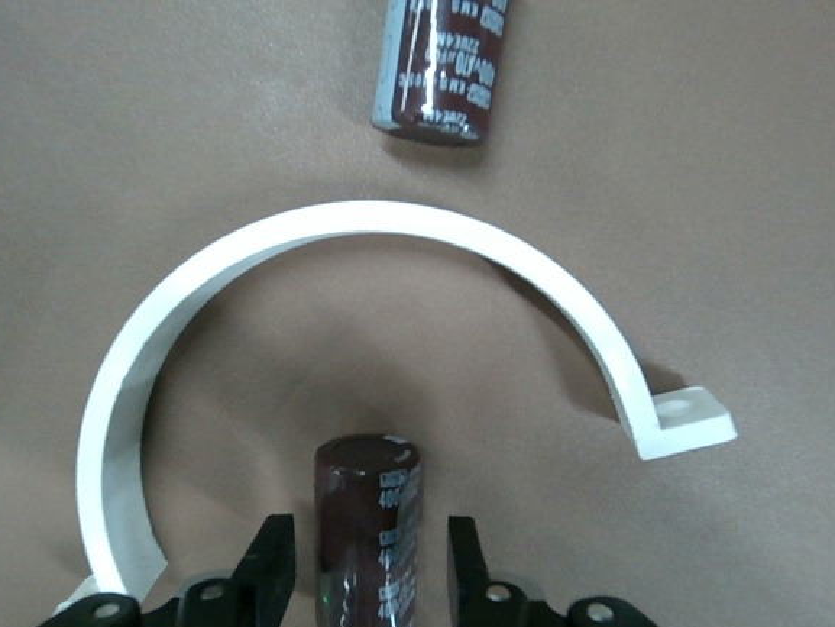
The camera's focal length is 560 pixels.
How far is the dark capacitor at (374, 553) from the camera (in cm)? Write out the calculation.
Real size ≈ 2.8 cm
Edges: (317, 553), (417, 553)
Apparent size = 417 - 317 = 100 px
Depth = focal length · real size / apparent size = 560 · 2.8 / 100 = 15.7 cm
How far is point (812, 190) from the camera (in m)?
0.155
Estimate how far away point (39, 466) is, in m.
0.176
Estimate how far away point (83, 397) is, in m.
0.172
